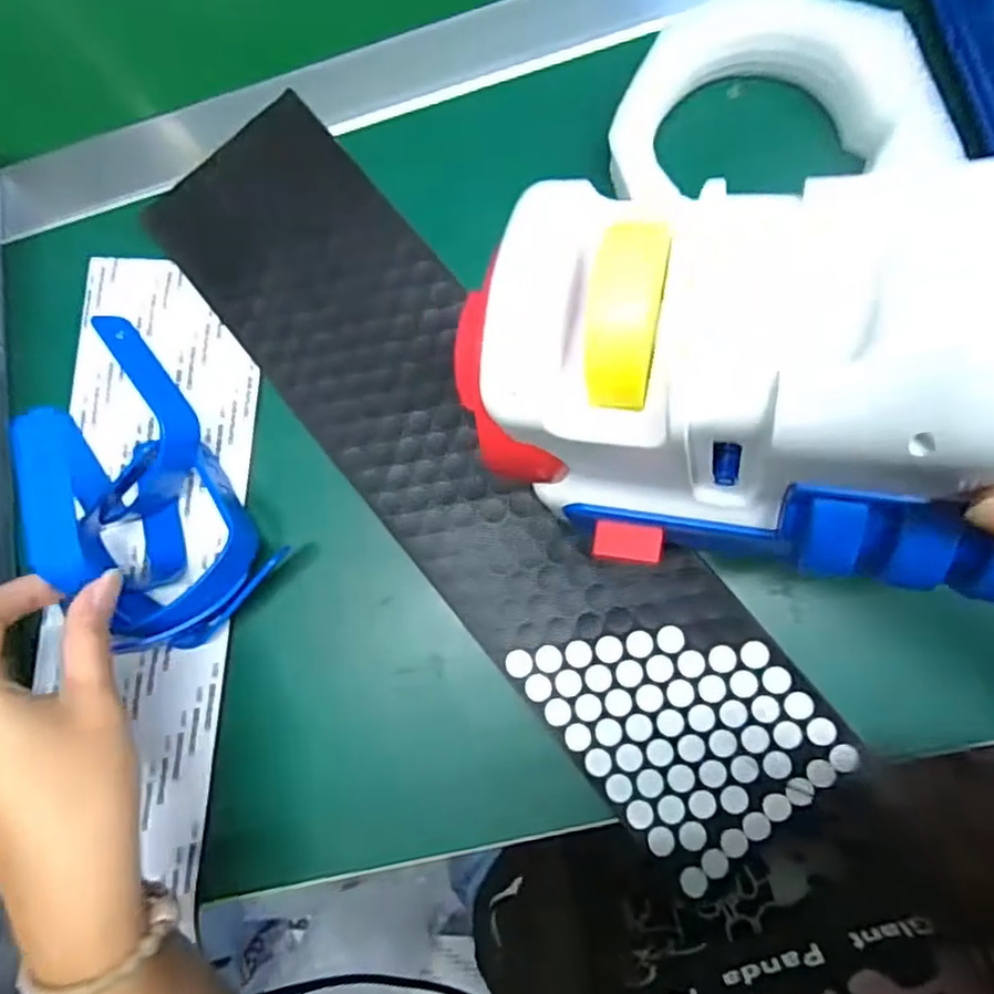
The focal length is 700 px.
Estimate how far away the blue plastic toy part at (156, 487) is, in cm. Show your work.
Edges: (31, 409), (201, 645)
Real span ≈ 13.4 cm
Span in pixels = √((201 − 31)² + (645 − 409)²) = 291 px
Distance from the camera = focal length × real span / span in pixels = 700 × 13.4 / 291 = 32.2 cm
